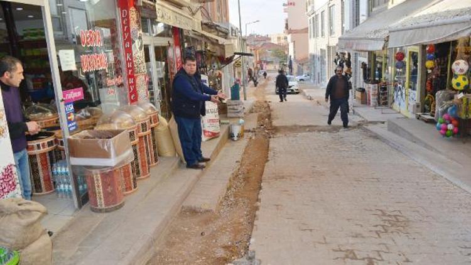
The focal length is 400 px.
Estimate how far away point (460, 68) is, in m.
7.617
